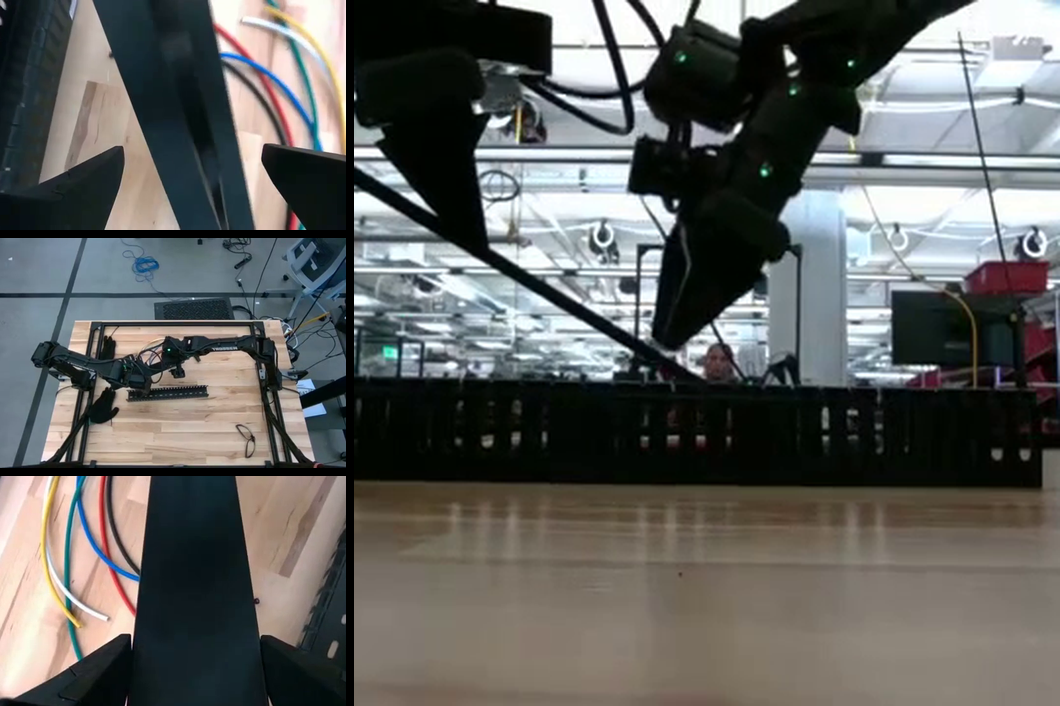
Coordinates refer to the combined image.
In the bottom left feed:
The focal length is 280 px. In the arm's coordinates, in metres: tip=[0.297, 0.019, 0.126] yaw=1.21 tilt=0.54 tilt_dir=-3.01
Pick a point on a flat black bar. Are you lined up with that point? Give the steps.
Flat black bar: pixel (194, 572)
Spot straight below the gripper: (201, 648)
Gap right in the picture ≈ -0.002 m
Gap up in the picture ≈ 0.030 m
Picture right, in the arm's axes = (cos(yaw), sin(yaw)) = (cos(1.21), sin(1.21)) = (0.353, 0.936)
Picture up, in the arm's axes = (-sin(yaw), cos(yaw)) = (-0.936, 0.353)
Move = gap right · picture right + gap up · picture up = -0.002 · (0.353, 0.936) + 0.030 · (-0.936, 0.353) = (-0.029, 0.009) m
Target = tip + move = (0.297, 0.019) + (-0.029, 0.009) = (0.268, 0.028) m
Distance to move = √((-0.029)² + 0.009²) = 0.030 m
Lined up (within 0.02 m)? 0.030 ≥ 0.02, so no
